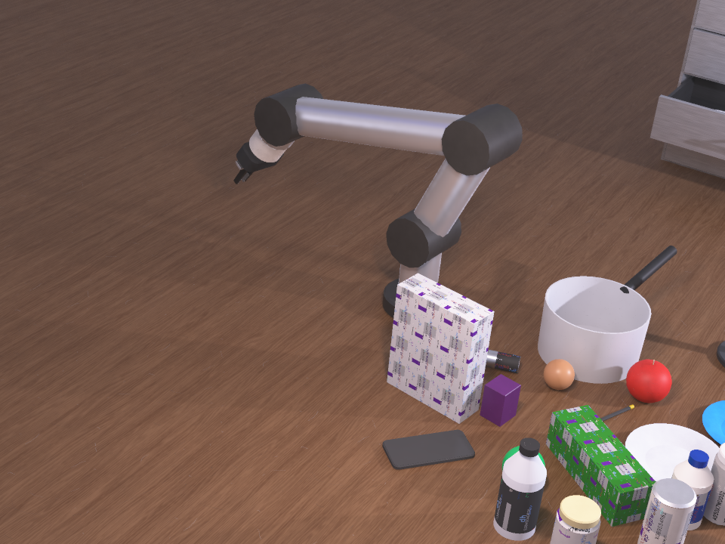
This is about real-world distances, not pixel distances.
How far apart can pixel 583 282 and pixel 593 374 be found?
0.210 meters

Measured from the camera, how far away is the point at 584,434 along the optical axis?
193.4cm

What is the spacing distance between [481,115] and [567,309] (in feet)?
1.565

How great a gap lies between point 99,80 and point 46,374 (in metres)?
1.366

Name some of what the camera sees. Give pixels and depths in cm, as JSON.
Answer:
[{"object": "jar", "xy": [576, 521], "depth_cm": 172.2}, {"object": "battery", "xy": [503, 361], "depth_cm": 217.7}]

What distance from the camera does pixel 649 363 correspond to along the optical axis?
6.964ft

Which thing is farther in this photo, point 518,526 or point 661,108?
point 661,108

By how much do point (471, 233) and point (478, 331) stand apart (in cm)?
70.9

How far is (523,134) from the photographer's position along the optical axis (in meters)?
3.140

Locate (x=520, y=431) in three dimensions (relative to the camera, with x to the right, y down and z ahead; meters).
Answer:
(0.277, 0.280, 2.043)

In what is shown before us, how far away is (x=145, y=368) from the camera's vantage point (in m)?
2.118

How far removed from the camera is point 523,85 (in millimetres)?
3439

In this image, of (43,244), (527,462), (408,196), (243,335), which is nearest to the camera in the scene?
(527,462)

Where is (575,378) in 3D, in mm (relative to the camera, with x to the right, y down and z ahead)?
(399, 201, 2188)

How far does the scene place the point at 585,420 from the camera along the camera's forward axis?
1.967 meters

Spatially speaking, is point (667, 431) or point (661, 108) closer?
point (667, 431)

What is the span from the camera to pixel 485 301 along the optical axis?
2402 mm

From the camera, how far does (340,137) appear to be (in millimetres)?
2272
